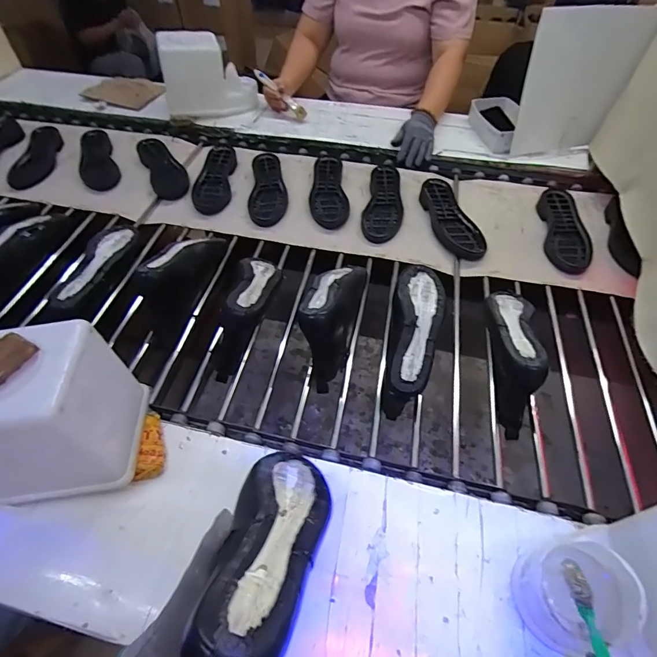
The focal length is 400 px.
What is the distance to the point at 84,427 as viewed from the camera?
1.423ft

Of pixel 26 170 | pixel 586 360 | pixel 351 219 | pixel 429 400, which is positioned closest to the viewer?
pixel 586 360

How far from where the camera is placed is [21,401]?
1.286ft

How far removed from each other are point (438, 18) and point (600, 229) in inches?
28.35

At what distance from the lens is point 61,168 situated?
1.093 meters

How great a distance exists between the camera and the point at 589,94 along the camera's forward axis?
0.952 metres

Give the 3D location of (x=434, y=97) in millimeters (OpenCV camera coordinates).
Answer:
(292, -636, 1102)

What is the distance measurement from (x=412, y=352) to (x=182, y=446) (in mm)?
355

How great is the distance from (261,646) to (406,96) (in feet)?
4.284

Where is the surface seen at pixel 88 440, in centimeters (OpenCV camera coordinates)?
(-26.7, 12.5, 44.6)

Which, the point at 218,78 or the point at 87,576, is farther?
the point at 218,78

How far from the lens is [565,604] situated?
15.72 inches

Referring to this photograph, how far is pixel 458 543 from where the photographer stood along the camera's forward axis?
0.466 meters

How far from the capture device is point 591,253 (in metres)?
0.815

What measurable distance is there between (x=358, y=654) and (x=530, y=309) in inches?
21.28

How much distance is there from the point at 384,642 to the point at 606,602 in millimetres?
226

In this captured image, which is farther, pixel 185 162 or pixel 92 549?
pixel 185 162

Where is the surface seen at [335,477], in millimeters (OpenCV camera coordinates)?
(8, 190, 510)

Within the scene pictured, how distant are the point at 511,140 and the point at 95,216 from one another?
1019 millimetres

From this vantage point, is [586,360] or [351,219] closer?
[586,360]

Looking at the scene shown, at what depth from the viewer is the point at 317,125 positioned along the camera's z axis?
3.674 ft

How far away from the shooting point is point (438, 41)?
1.108 metres

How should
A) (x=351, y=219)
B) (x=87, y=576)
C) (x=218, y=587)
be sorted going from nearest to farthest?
(x=218, y=587), (x=87, y=576), (x=351, y=219)
